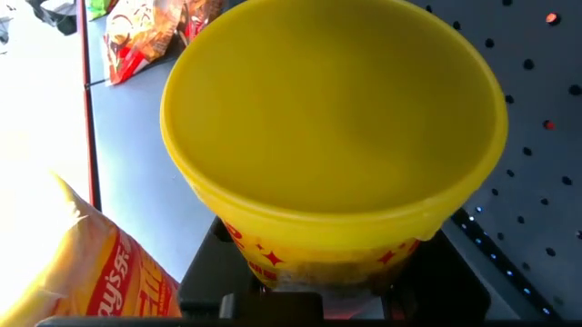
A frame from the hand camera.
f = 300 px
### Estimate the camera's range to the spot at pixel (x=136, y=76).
50.8 cm.

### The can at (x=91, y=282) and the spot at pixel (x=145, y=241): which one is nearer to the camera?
The can at (x=91, y=282).

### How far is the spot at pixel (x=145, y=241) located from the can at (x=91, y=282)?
22.3 cm.

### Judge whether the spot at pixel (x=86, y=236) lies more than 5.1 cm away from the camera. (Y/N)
Y.

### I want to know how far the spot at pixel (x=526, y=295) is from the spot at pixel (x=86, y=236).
28.0 cm.

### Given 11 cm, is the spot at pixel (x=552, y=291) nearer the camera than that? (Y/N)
N.

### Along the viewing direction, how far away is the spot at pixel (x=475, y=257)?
23.9 cm.

